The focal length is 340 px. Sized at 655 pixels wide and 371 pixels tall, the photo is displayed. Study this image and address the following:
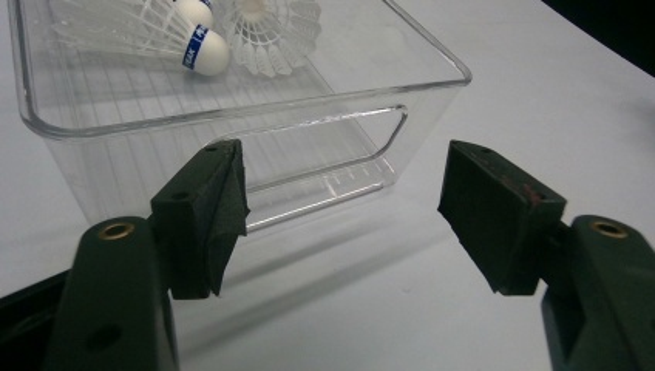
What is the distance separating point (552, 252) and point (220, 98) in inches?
7.37

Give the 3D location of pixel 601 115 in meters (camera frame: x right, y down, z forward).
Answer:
(0.293, -0.076, 0.357)

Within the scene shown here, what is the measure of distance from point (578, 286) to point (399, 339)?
0.311ft

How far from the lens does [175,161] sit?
0.10 metres

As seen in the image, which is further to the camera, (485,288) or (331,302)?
(485,288)

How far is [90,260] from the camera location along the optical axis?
6.3cm

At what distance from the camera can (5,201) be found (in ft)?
0.43

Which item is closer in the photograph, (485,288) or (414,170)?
(485,288)

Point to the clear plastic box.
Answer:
[255, 146]

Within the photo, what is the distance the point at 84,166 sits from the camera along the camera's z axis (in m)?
0.08

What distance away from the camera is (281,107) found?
10.1 centimetres

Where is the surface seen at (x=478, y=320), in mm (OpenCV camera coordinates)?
(73, 65, 162)

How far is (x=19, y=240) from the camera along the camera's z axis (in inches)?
4.94

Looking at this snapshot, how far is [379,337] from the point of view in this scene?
14.2 centimetres

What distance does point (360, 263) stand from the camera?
0.16 m

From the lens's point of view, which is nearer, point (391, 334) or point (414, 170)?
point (391, 334)

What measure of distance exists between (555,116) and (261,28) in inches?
11.23

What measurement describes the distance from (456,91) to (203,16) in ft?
0.54
